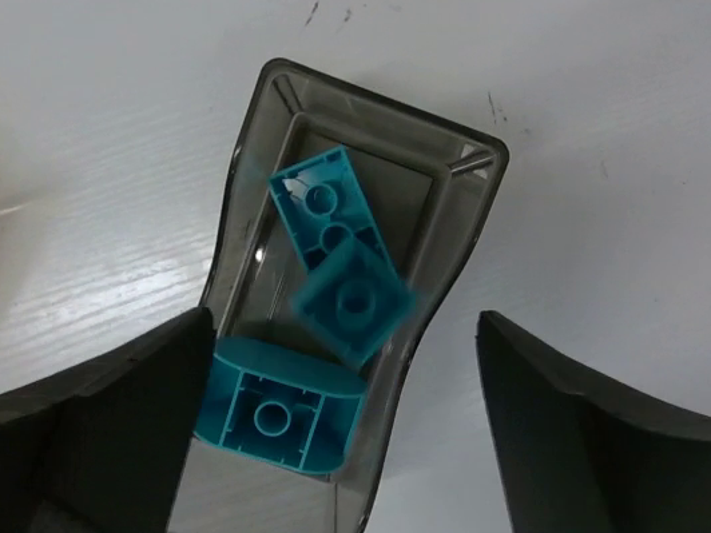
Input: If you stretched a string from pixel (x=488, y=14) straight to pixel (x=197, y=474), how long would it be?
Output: ~24 cm
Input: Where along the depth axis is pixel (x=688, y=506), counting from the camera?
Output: ~5 cm
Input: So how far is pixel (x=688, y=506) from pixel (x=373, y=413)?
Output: ~18 cm
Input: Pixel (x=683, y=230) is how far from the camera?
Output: ~23 cm
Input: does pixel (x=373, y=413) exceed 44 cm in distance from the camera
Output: nope
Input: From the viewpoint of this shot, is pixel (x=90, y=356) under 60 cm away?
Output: yep
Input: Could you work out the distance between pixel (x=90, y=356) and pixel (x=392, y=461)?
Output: ~14 cm
